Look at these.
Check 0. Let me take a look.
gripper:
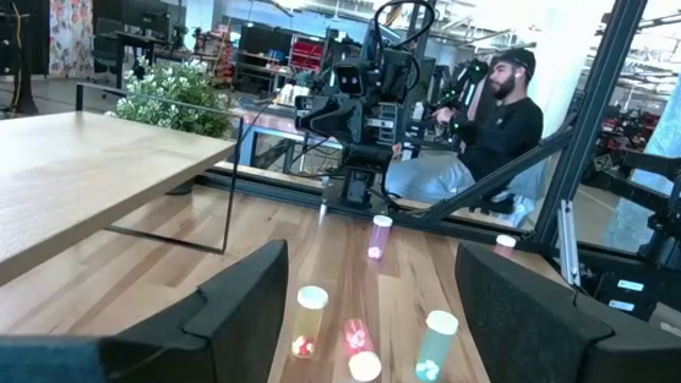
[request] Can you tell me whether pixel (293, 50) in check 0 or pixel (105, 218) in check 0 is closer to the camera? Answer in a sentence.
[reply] It's pixel (105, 218) in check 0.
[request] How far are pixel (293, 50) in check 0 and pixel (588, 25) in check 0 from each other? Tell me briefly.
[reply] Estimated: 2.87 m.
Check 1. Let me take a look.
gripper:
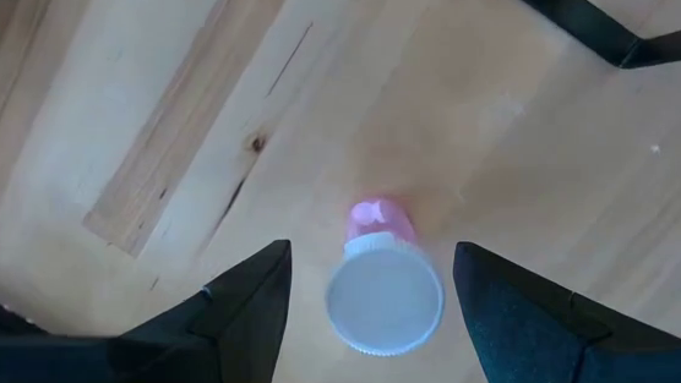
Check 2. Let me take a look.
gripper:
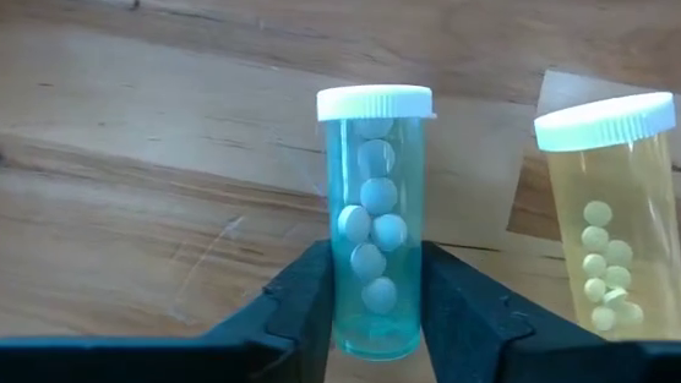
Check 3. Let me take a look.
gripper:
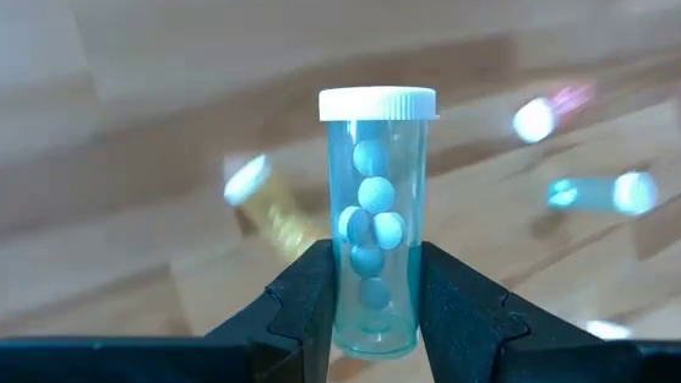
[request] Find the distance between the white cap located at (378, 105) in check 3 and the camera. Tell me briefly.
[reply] Maybe 0.08 m.
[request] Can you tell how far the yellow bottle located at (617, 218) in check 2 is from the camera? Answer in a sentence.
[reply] I'd say 0.10 m.
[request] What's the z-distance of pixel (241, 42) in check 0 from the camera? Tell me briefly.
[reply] About 4.49 m from the camera.
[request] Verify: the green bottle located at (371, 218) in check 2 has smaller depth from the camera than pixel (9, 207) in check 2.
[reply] Yes.
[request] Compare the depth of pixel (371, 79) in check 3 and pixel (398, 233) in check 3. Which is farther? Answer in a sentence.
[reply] It's pixel (371, 79) in check 3.
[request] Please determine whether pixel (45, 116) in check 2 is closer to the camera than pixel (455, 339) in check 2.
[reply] No.
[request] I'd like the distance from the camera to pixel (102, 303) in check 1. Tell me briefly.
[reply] Around 0.16 m.
